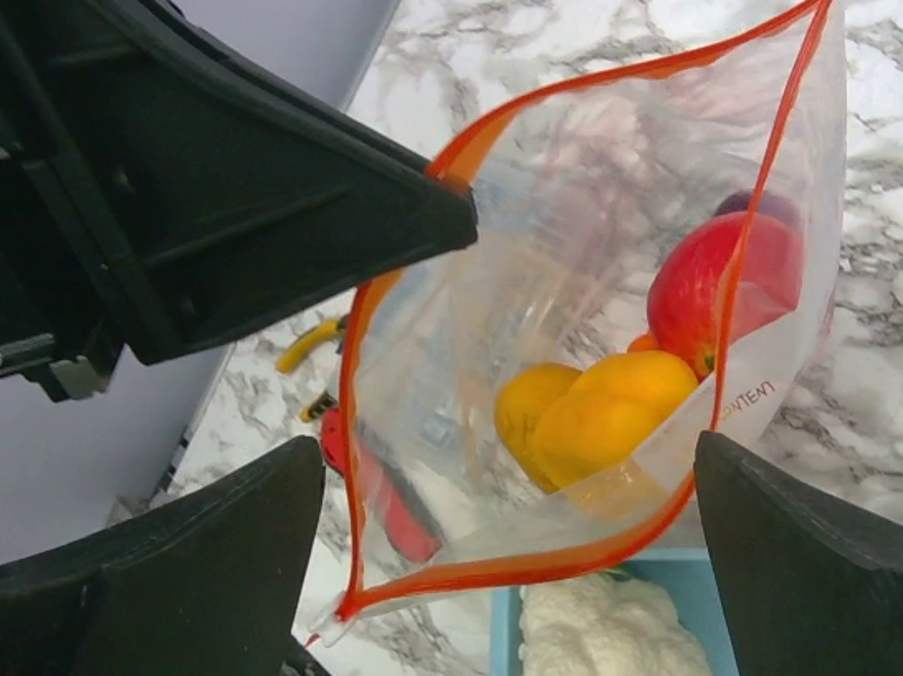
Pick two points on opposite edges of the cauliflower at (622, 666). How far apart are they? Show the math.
Physical size ≈ 8.2 cm
Opposite edges: (525, 666), (707, 666)
Size in the image = 707 - 525 = 182 px
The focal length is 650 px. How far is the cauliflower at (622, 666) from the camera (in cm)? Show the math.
Distance = focal length · physical size / size in the image = 650 · 8.2 / 182 = 29.3 cm
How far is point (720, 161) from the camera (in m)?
0.41
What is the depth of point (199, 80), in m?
0.13
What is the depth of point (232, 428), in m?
0.58
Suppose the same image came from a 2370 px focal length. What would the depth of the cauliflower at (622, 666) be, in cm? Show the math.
Distance = focal length · physical size / size in the image = 2370 · 8.2 / 182 = 106.8 cm
